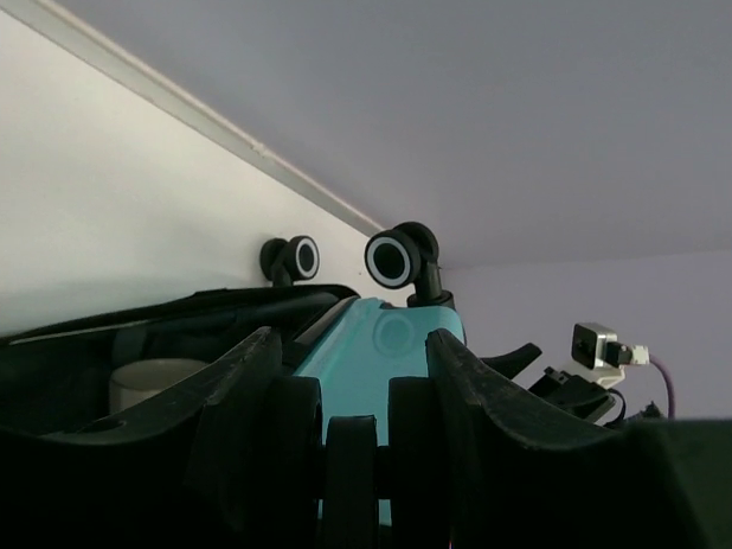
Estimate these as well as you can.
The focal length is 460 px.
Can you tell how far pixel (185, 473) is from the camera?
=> Roughly 7.5 cm.
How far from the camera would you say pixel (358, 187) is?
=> Roughly 67.7 cm.
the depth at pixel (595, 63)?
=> Roughly 39.3 cm.
